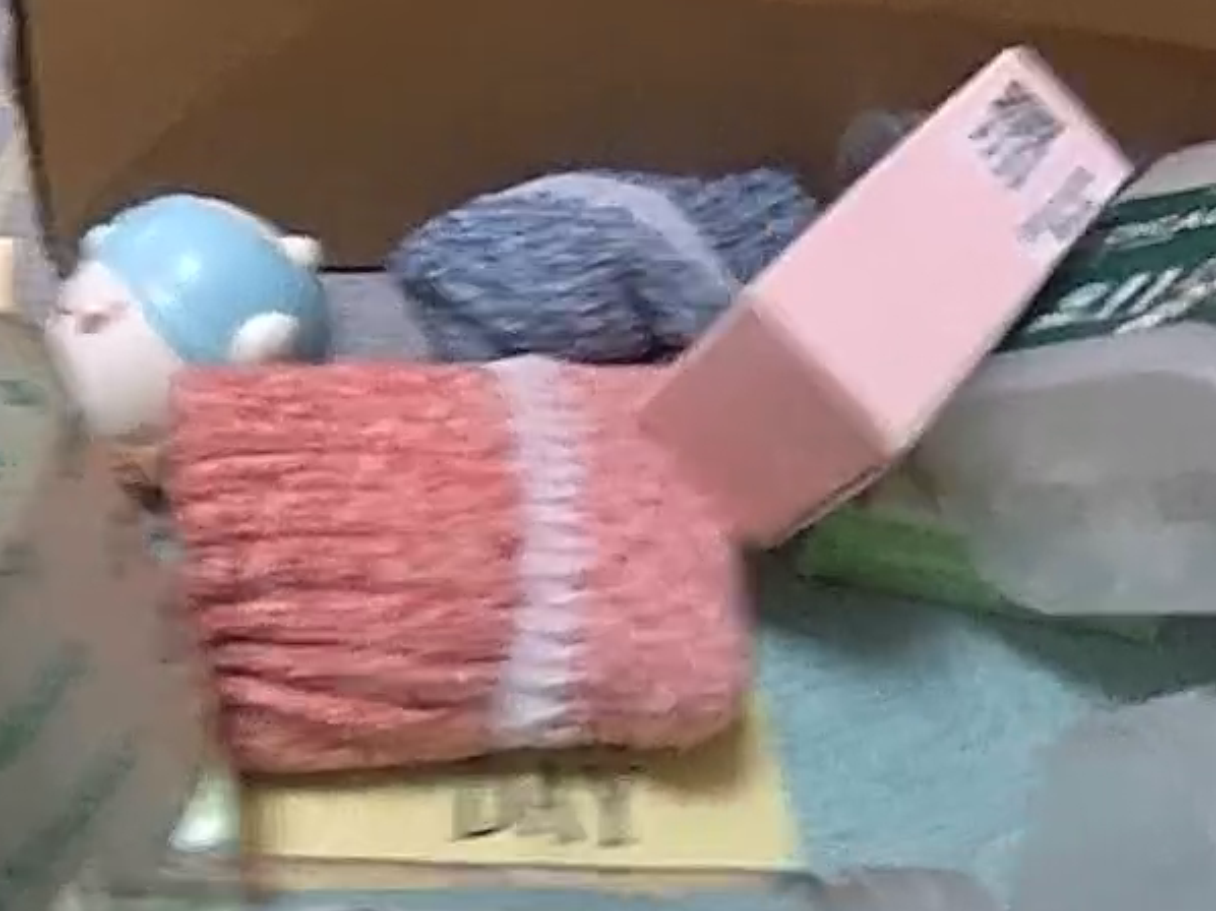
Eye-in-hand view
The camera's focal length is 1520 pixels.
Query: If this image were mirrored top-to-bottom, would the white labelled bottle located at 1206,373 then be to the right or left of the pink knit roll?
Options: right | left
Result: right
Query: If the white labelled bottle located at 1206,373 and the pink knit roll swapped places, would the white labelled bottle located at 1206,373 end up farther right in the picture?
Options: yes | no
Result: no
Query: If I poke the pink box located at 901,291 on its right side, will it slide toward the centre of the photo?
Options: yes | no
Result: yes
Query: Which half of the picture would contain the pink box located at 901,291, right or left, after a flip that keeps the left and right edges where they are?
Options: right | left
Result: right
